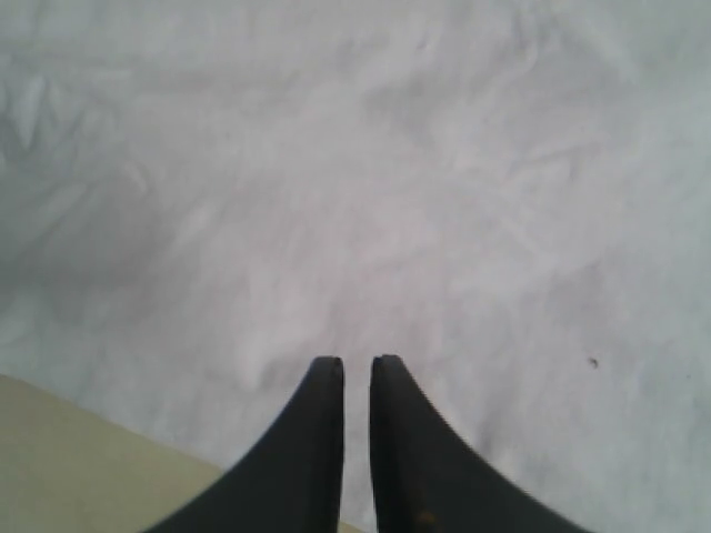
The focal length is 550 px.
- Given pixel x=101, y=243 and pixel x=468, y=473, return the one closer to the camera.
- pixel x=468, y=473
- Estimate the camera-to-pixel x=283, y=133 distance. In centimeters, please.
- ~19.1 cm
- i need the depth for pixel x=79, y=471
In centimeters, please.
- ~19.3 cm
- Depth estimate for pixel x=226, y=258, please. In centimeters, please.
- ~19.0 cm
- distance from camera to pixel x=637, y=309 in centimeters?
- ~17.7 cm
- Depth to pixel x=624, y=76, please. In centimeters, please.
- ~18.5 cm
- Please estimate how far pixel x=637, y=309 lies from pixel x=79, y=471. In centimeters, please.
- ~19.6 cm
